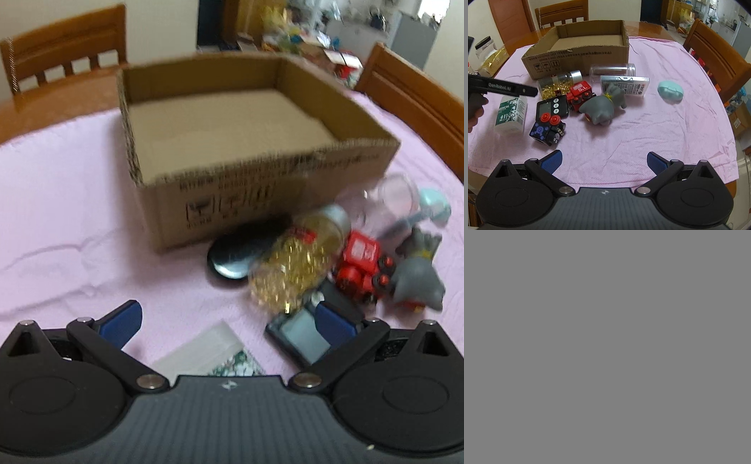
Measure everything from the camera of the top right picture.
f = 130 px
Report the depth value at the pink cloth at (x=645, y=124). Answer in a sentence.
As far as I can tell, the pink cloth at (x=645, y=124) is 0.226 meters from the camera.
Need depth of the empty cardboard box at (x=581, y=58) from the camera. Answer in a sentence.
The range from the camera to the empty cardboard box at (x=581, y=58) is 0.252 meters.
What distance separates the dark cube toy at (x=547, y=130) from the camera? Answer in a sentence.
The picture puts the dark cube toy at (x=547, y=130) at a depth of 0.196 meters.
